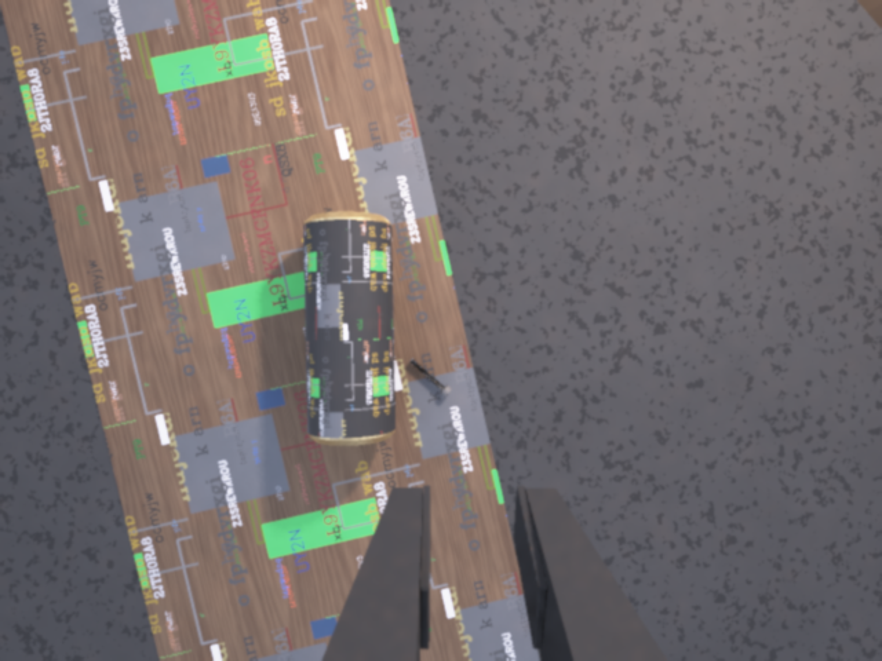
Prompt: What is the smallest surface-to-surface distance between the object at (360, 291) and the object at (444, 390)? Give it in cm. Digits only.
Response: 1.5

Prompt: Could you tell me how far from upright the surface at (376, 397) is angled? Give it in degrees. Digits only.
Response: 49

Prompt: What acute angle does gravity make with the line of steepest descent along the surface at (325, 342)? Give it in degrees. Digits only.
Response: 65

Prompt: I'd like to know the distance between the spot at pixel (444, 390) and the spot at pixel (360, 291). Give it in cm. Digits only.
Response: 9.0

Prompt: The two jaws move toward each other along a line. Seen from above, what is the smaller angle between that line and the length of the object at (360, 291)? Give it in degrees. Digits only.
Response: 89

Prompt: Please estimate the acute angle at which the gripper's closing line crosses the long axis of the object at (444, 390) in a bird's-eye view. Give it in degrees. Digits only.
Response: 42

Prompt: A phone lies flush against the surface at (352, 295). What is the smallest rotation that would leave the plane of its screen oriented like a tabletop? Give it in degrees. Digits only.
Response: 11

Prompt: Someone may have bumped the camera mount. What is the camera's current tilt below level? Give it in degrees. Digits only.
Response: 88

